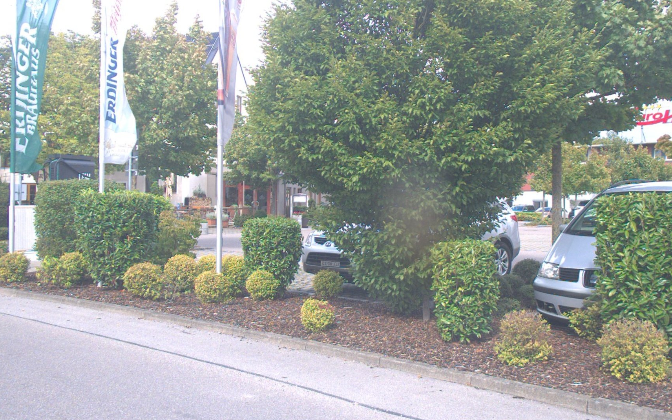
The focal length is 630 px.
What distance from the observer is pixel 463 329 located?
6107 mm

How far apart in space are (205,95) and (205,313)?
1086cm

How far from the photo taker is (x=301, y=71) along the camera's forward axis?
6791mm

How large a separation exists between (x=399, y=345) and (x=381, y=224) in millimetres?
1365

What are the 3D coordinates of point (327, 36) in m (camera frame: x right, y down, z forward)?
(-0.09, -1.67, 6.36)

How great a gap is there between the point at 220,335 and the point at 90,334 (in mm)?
1566

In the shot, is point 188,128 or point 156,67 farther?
point 156,67

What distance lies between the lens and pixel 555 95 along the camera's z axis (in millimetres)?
6202

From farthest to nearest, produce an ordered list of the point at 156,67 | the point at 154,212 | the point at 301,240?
1. the point at 156,67
2. the point at 154,212
3. the point at 301,240

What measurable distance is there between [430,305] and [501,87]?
7.87 feet

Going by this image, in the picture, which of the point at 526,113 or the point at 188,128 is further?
the point at 188,128

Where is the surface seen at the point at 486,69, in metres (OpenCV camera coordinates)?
(1.46, -1.29, 6.07)

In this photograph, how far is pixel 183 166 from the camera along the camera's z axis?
1989 centimetres

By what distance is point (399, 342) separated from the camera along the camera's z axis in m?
6.43

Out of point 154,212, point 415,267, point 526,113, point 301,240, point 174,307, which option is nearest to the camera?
point 526,113

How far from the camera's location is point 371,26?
6136 mm

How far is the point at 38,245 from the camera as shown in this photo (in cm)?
1518

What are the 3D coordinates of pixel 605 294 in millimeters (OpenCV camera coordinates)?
(2485, 745, 5819)

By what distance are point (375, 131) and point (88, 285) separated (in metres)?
7.83

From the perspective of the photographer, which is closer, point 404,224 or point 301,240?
point 404,224

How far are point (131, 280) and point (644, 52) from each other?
25.8 feet

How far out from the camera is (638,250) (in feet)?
18.3

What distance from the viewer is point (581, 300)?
22.0 feet
